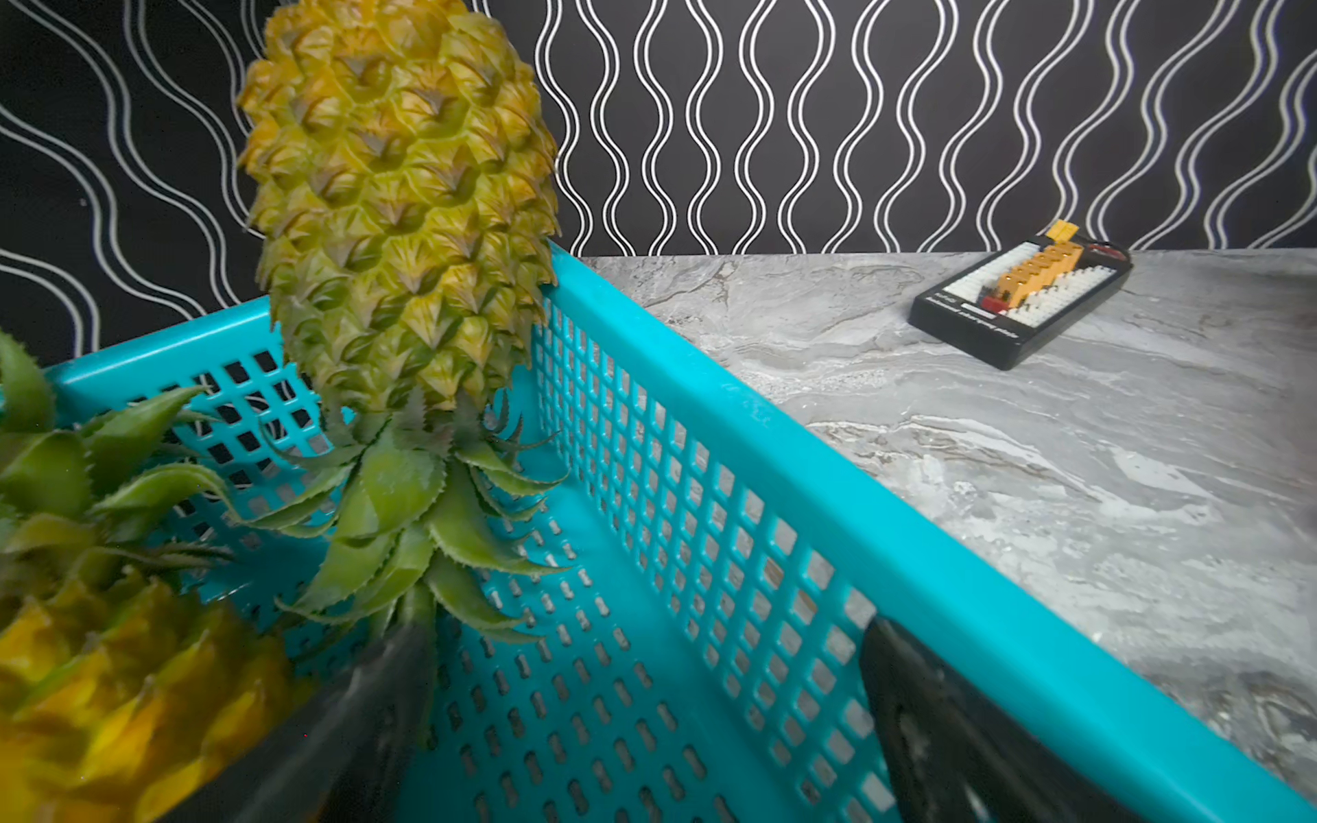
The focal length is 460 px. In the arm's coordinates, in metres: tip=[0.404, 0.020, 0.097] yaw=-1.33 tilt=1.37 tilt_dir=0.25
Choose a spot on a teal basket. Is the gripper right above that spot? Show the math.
Teal basket: pixel (683, 704)
Spot straight below the gripper: (667, 777)
Error right in the picture ≈ 0.007 m
Error up in the picture ≈ 0.019 m
Picture right, in the arm's axes = (cos(yaw), sin(yaw)) = (cos(-1.33), sin(-1.33)) = (0.238, -0.971)
Picture up, in the arm's axes = (-sin(yaw), cos(yaw)) = (0.971, 0.238)
Move = error right * picture right + error up * picture up = 0.007 * (0.238, -0.971) + 0.019 * (0.971, 0.238) = (0.020, -0.002) m
New position = tip + move = (0.404, 0.020) + (0.020, -0.002) = (0.424, 0.018) m
Distance to move = sqrt(0.020^2 + (-0.002)^2) = 0.02010 m
Lined up (within 0.02 m)? 0.02010 >= 0.02, so no
